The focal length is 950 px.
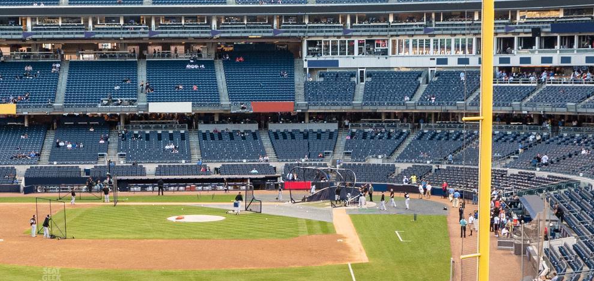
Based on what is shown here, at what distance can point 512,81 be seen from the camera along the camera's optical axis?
7554 centimetres

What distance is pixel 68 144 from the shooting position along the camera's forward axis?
72628 mm

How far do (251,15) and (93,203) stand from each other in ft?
82.5

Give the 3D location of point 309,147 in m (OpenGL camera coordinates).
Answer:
(0.91, -0.58, -74.60)

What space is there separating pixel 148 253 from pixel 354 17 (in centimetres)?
4327

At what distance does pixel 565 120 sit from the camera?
71880mm

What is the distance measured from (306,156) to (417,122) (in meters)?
10.1

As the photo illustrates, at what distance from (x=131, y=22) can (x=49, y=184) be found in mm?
18001

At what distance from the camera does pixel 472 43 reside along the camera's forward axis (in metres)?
80.9

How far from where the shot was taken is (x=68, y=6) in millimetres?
75701

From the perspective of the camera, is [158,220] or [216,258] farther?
[158,220]

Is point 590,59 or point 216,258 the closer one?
point 216,258

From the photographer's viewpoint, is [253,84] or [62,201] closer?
[62,201]

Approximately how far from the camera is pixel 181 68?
79.9m

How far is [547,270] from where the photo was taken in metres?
36.8

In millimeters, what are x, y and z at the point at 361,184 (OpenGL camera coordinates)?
(4400, -3080, -66631)

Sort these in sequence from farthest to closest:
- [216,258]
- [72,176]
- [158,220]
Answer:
1. [72,176]
2. [158,220]
3. [216,258]

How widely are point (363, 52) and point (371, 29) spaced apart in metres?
2.00

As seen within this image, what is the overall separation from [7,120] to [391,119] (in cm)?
3118

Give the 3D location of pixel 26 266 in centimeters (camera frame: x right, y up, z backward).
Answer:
(-1103, -511, -3759)

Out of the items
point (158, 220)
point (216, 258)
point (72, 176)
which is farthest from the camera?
point (72, 176)

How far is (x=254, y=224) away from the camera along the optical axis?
51214mm

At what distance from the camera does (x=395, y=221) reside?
53.3 metres
